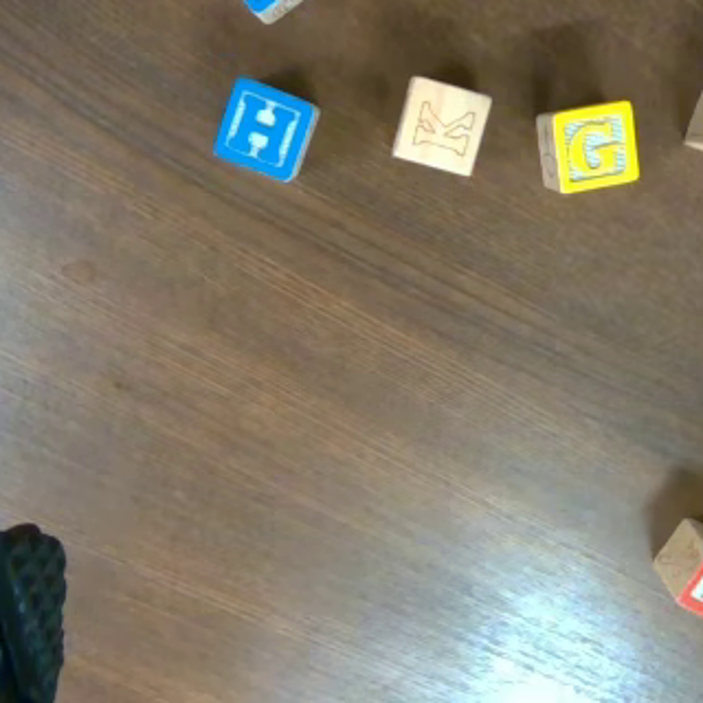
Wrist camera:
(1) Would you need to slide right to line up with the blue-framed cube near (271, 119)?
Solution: No
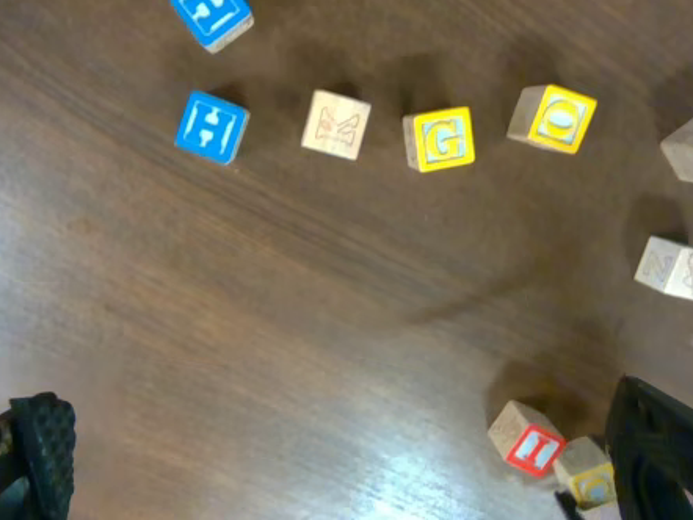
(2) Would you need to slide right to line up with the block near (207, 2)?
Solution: No
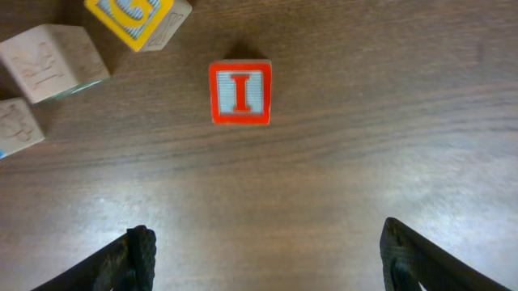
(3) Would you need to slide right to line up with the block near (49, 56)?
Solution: No
